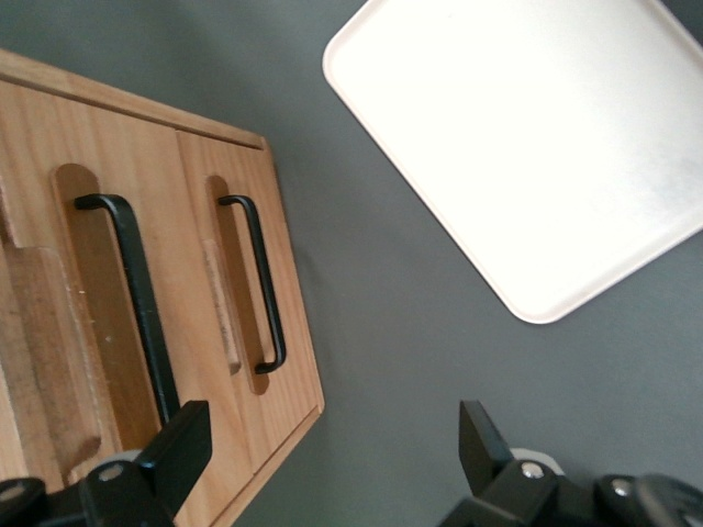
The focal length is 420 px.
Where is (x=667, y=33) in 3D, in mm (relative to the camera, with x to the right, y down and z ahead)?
(282, -209, 381)

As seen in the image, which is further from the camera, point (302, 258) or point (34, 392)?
point (302, 258)

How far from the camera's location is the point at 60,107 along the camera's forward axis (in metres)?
0.26

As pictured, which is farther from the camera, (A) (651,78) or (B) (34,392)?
(A) (651,78)

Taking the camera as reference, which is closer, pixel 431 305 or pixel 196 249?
pixel 196 249

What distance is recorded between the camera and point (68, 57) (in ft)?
1.91

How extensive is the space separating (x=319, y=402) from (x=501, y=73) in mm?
424

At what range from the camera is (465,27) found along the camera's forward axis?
430 mm

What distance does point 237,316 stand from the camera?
387 mm

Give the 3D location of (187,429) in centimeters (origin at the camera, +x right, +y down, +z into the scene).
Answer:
(-5.0, 4.9, 12.5)

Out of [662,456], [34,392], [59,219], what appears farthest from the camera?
[662,456]

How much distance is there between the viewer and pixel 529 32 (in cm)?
41.4

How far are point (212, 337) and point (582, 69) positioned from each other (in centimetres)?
42.3

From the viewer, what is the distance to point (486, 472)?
10.5 cm

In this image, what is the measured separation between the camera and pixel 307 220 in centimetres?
51.2

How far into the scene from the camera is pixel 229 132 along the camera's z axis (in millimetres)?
435

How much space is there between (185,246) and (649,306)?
1.436 feet

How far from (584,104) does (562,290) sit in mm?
184

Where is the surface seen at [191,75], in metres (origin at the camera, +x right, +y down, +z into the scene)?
(-0.208, -0.239, 0.530)

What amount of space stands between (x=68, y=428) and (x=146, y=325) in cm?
6.6

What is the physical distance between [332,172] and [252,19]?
0.21 meters

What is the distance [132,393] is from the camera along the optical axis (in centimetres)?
26.1

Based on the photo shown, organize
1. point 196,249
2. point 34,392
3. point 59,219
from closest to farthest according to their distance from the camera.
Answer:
point 34,392
point 59,219
point 196,249
